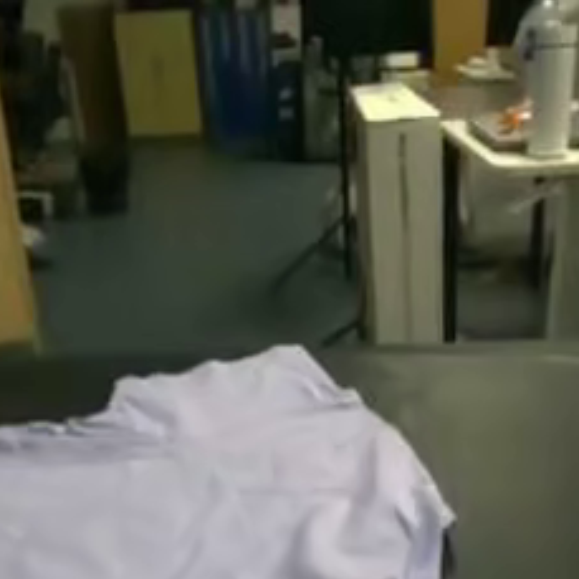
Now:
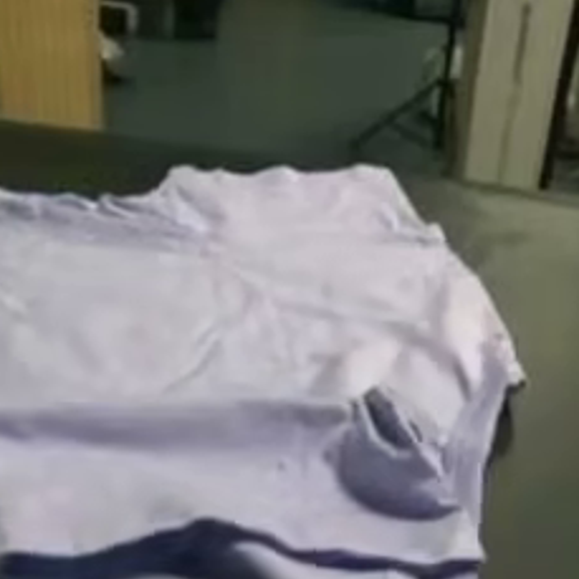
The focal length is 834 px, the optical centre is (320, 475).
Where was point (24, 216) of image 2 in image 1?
[3, 449]
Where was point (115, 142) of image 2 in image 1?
[63, 362]
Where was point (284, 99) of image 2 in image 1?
[200, 257]
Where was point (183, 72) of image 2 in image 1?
[102, 247]
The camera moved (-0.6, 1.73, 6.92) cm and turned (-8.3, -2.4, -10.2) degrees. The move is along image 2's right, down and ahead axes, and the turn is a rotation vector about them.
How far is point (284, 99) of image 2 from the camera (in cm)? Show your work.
Match in image 1: (200, 257)
Lens distortion: small
With the camera's turn undone = (200, 257) rotated by (8.3, 2.4, 10.2) degrees = (283, 108)
Disparity in y = 108 - 99 = 9 px, too small to triangulate
Depth ≈ 371.1 cm
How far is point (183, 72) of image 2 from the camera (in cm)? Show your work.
Match in image 1: (102, 247)
Lens distortion: small
With the camera's turn undone = (102, 247) rotated by (8.3, 2.4, 10.2) degrees = (185, 80)
Disparity in y = 80 - 72 = 8 px, too small to triangulate
Depth ≈ 399.0 cm
